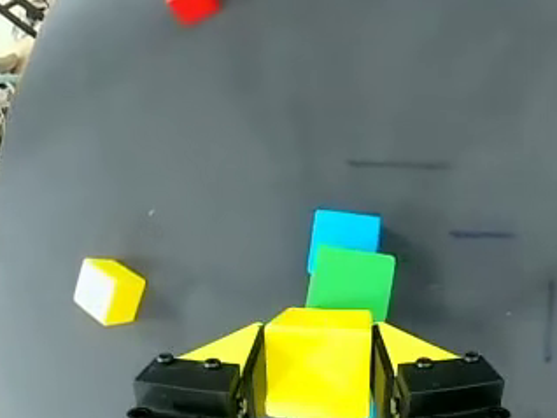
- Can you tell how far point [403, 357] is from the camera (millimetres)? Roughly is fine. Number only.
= 79
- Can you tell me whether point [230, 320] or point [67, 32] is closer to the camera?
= point [230, 320]
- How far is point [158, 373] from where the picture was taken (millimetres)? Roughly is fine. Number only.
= 71
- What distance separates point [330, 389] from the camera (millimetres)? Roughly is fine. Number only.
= 96
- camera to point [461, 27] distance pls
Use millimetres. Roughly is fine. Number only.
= 193
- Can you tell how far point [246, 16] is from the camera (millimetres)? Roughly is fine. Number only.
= 236
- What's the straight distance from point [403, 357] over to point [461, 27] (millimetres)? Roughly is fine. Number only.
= 207
